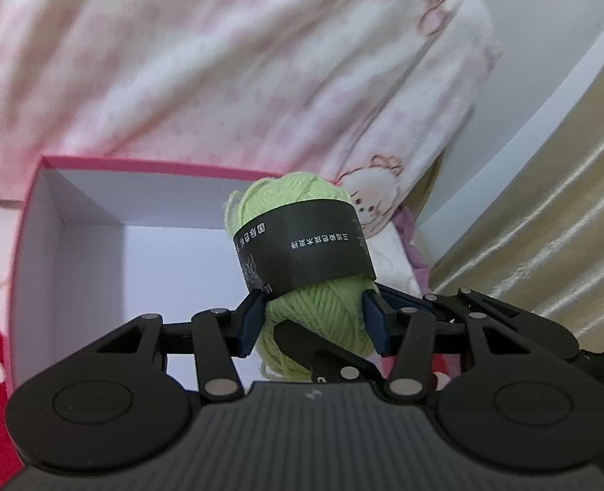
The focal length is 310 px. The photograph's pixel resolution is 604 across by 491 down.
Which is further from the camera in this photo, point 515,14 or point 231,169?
point 515,14

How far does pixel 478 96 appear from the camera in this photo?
1.797ft

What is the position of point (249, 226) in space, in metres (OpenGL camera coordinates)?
(-0.026, 0.009, -0.153)

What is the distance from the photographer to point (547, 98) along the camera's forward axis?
1.877 ft

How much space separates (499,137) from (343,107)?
64.6 centimetres

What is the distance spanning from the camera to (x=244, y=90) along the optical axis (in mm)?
241

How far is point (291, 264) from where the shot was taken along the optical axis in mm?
140

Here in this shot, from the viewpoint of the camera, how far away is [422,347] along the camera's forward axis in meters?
0.08

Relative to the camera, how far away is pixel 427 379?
0.06 metres

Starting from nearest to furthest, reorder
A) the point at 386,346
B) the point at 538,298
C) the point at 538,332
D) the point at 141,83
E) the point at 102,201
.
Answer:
the point at 386,346
the point at 538,332
the point at 141,83
the point at 102,201
the point at 538,298

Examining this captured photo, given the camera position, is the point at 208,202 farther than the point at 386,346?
Yes

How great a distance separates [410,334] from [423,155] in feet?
1.07

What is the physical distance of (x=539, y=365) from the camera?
0.06 meters

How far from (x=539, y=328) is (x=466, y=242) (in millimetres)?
565

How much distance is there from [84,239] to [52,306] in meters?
0.08

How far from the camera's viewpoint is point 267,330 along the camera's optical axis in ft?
0.48

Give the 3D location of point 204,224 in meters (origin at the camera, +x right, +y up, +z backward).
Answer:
(-0.101, 0.021, -0.313)

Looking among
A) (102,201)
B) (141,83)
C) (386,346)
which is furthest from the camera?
(102,201)

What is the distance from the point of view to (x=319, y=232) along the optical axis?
0.14m

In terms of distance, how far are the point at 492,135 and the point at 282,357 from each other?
2.605 ft

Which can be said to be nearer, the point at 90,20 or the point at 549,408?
the point at 549,408

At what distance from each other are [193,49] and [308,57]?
9.8 cm

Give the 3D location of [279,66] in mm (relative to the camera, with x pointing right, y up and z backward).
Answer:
(-20, 150, -235)
